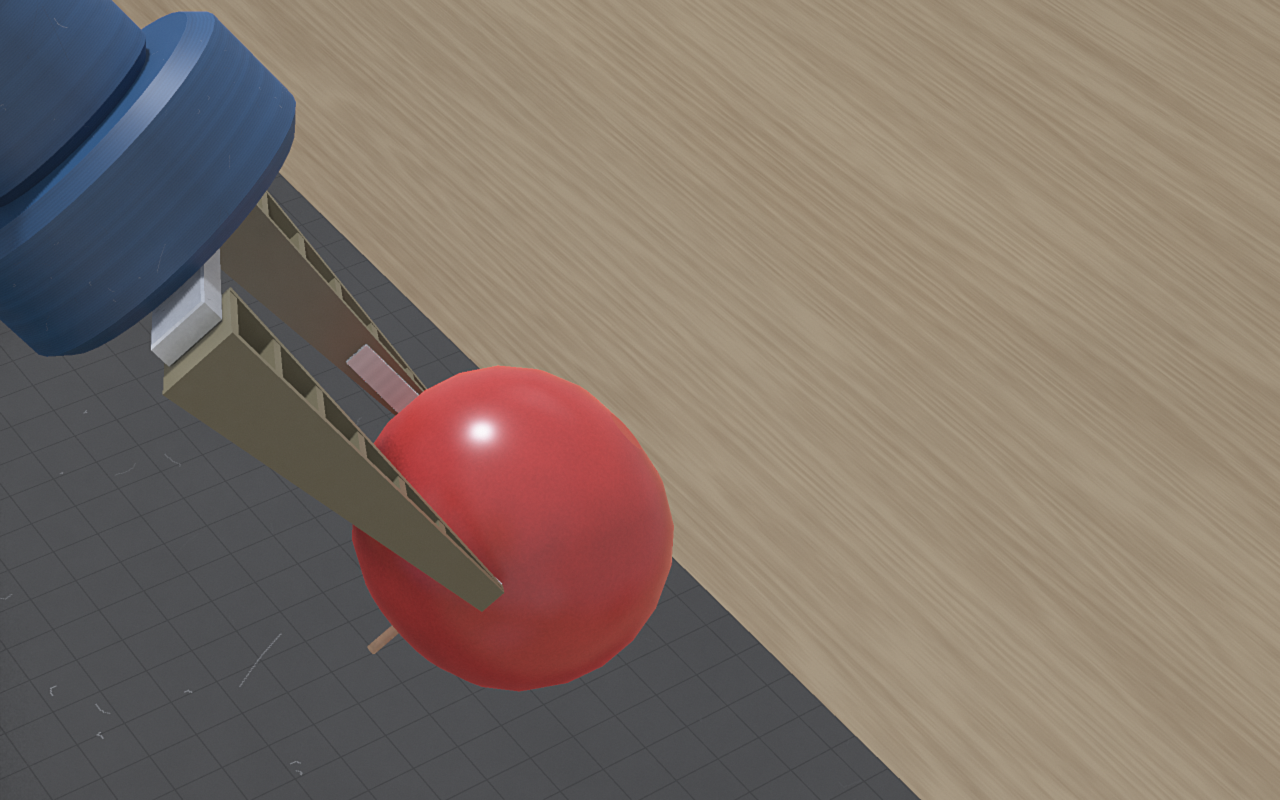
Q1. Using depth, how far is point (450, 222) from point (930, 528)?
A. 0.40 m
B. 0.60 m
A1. B

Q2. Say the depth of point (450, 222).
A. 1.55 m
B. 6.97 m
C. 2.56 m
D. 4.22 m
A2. C

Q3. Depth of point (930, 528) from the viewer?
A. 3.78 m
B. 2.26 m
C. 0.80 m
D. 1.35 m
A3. B

